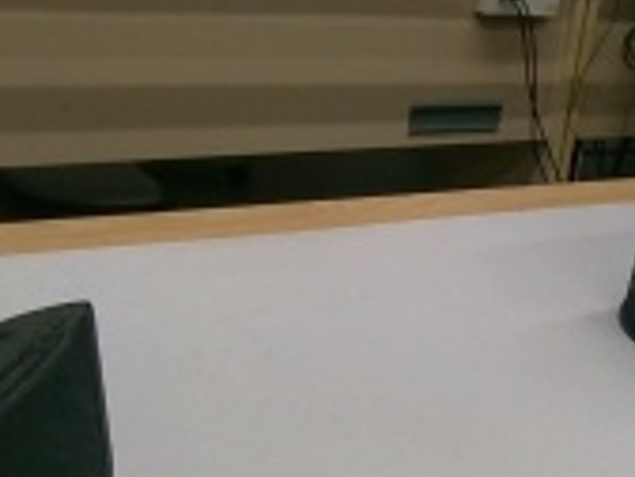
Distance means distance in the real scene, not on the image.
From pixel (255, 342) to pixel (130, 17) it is 114 cm.
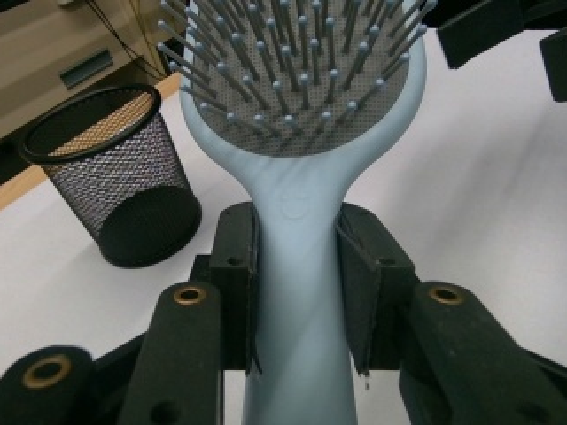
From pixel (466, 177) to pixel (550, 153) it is 6 cm.
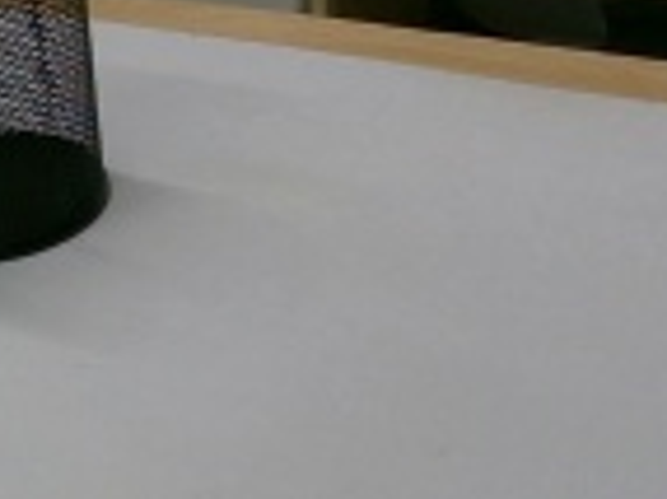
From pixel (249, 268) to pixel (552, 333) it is 9 cm.
